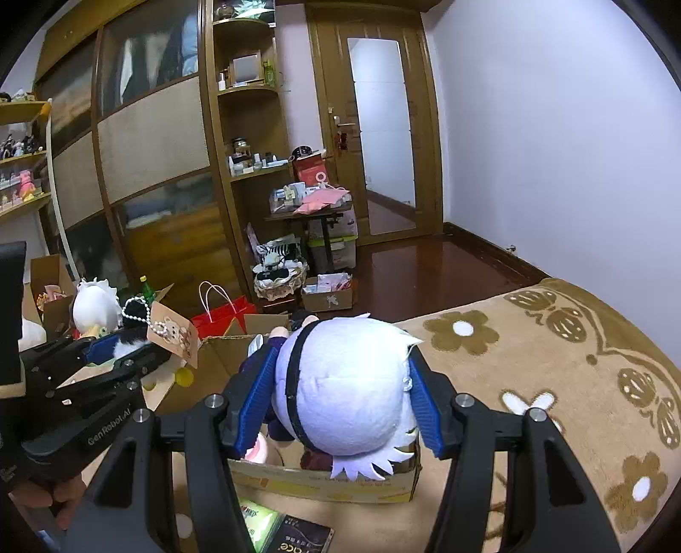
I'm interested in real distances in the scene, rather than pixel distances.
Going straight from point (376, 176) to point (247, 333) covers 149 cm.
The camera's distance to point (234, 204) comes out to 111 cm.
distance from point (281, 459) to point (387, 106) is roughly 205 cm
Measured from the camera, point (387, 106) is 159 cm away.
Depth comparison of point (281, 459) and point (247, 333): the farther is point (247, 333).
